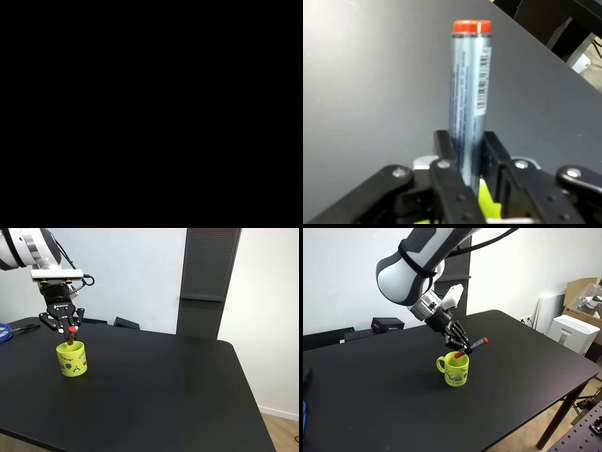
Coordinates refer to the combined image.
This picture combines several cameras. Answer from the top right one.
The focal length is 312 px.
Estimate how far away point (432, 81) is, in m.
0.355
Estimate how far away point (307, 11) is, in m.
0.398
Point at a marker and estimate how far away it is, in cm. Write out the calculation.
Position in the image: (470, 90)
Opposite edges: (450, 105), (486, 106)
Size in the image = sqrt((486 - 450)**2 + (106 - 105)**2) = 36 px
Actual size ~ 1.8 cm
Depth = focal length * actual size / size in the image = 312 * 1.8 / 36 = 15.6 cm
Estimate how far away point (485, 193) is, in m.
0.213
